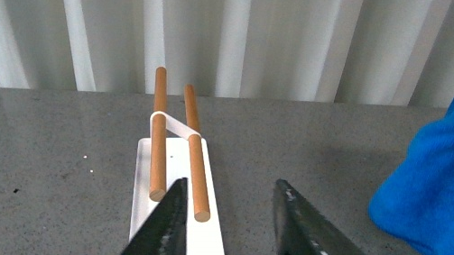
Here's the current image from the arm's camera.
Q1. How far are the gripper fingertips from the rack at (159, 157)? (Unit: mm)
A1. 241mm.

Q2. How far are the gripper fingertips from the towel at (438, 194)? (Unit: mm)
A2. 293mm.

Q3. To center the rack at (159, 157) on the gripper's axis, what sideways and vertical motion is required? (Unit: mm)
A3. Left by 41mm, down by 132mm.

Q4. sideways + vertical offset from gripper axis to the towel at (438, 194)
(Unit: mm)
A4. Right by 203mm, down by 143mm.

